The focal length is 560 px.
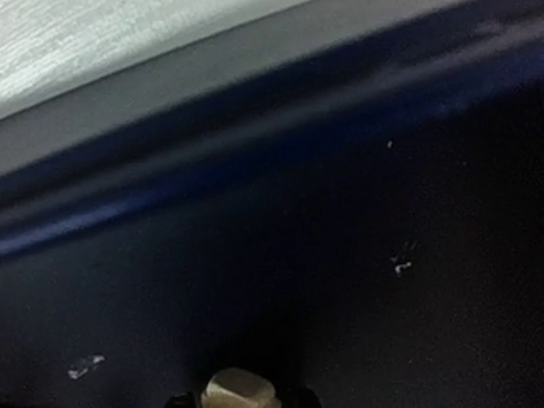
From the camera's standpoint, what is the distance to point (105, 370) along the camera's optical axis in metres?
0.103

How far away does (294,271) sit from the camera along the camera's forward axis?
0.094 meters

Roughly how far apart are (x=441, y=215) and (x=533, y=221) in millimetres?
18

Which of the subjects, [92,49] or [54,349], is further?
[54,349]

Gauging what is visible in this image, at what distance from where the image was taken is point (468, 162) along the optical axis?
0.087 m

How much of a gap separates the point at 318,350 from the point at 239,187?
0.036 metres

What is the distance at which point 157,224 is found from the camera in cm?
9.0

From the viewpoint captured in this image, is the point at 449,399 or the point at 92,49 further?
the point at 449,399

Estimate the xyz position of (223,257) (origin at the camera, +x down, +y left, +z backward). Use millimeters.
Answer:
(9, 8, -93)

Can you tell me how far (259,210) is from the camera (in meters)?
0.090

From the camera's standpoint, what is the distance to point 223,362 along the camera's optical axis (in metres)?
0.102

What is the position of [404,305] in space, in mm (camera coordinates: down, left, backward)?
(19, -24, -98)

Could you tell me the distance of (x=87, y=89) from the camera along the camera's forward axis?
0.081m

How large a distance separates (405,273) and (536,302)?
1.14 inches

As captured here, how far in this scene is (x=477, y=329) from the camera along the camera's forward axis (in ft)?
0.330

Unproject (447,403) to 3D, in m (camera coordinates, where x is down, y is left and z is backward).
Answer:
(0.042, -0.037, -0.108)

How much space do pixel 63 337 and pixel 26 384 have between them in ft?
0.058

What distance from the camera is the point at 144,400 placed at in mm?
106

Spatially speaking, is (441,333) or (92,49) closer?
(92,49)

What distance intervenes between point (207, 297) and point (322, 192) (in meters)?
0.027

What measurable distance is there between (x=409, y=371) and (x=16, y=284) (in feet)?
0.250
